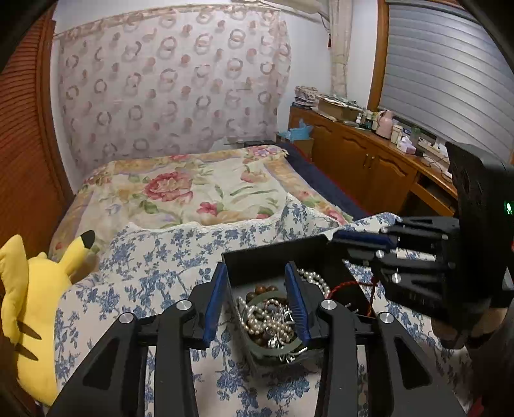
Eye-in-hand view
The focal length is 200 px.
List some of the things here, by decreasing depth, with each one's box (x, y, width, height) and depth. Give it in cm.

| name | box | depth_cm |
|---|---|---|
| cardboard box | [276, 135, 38, 26] | 173.4 |
| wooden cabinet | [313, 132, 56, 69] | 149.0 |
| cardboard box | [318, 98, 43, 23] | 138.9 |
| pink thermos | [376, 110, 18, 29] | 120.1 |
| wooden cabinet | [361, 144, 56, 70] | 114.2 |
| floral blanket | [49, 145, 302, 115] | 94.8 |
| black box | [222, 234, 146, 141] | 22.9 |
| pearl bracelet | [237, 268, 93, 80] | 16.9 |
| green bangle | [242, 290, 60, 69] | 15.4 |

